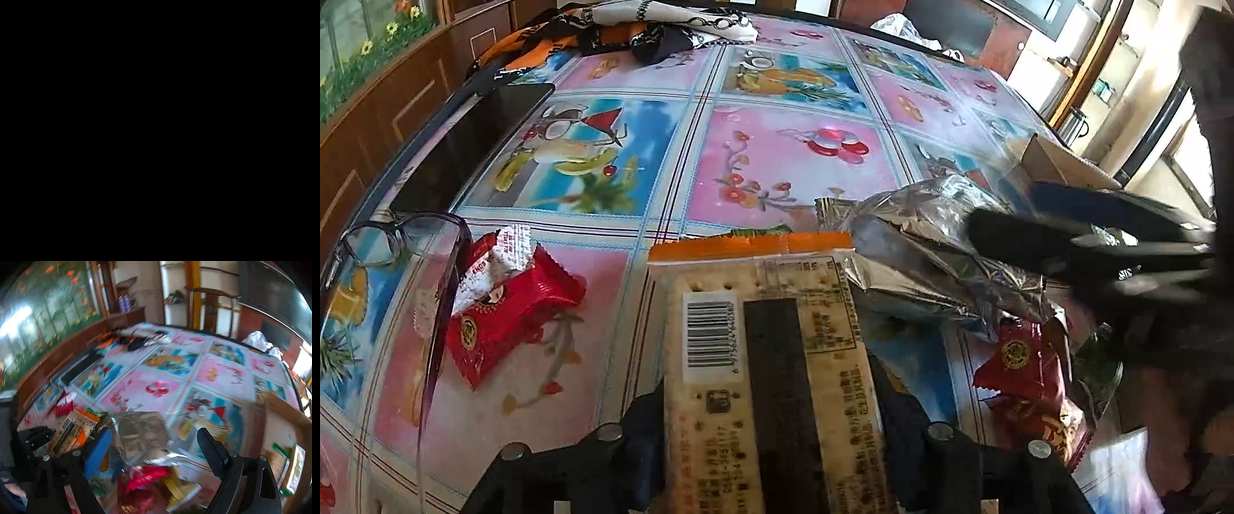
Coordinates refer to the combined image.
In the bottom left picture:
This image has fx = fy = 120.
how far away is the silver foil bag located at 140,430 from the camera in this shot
Approx. 13.5 cm.

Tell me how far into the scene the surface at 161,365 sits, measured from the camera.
Approx. 29.9 cm.

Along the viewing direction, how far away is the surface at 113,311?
Approx. 122.9 cm.

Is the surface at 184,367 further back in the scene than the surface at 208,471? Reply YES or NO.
YES.

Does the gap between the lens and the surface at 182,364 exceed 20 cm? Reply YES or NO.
YES.

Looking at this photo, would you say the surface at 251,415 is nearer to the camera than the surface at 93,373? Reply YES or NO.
YES.

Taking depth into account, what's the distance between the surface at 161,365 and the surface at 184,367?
Approx. 5.7 cm.

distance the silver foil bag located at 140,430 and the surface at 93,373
Approx. 26.2 cm.

